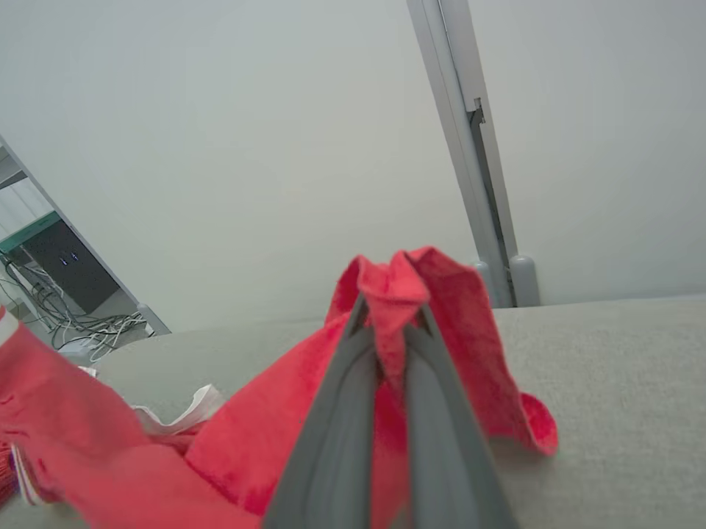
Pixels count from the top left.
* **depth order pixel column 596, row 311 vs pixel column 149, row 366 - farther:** pixel column 149, row 366
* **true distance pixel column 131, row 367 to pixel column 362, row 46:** 21.1 inches
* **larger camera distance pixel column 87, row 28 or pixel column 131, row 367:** pixel column 87, row 28
